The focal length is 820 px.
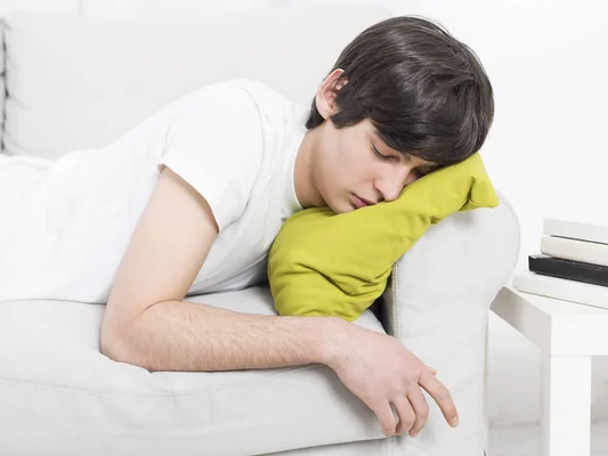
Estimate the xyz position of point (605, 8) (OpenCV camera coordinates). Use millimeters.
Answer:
(834, -608, 2274)

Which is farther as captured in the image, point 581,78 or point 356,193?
point 581,78

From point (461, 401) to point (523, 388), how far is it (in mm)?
984

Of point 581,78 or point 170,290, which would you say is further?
point 581,78

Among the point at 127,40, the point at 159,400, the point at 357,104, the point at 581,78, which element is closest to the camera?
the point at 159,400

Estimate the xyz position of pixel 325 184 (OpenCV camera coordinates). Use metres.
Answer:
(0.04, -0.07, 1.35)

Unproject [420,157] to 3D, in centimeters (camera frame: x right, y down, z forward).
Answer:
(18, -11, 127)

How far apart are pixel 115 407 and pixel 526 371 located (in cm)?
142

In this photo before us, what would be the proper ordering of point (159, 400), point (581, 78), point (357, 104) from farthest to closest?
point (581, 78) > point (357, 104) > point (159, 400)

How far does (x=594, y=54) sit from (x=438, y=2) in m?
0.46

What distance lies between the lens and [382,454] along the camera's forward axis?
4.04ft

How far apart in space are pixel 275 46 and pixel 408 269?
2.77 feet

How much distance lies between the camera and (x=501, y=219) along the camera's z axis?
1.31 m

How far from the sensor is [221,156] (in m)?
1.25

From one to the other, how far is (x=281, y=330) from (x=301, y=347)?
0.04 meters

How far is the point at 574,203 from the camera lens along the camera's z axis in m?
2.29

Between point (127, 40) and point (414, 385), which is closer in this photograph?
point (414, 385)

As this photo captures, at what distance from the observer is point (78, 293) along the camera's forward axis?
1.43 metres

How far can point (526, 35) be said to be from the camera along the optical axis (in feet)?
7.45

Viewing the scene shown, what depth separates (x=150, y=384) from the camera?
3.67ft

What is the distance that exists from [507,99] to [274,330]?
53.9 inches

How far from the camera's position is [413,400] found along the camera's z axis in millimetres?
1156

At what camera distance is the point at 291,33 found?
6.37 ft
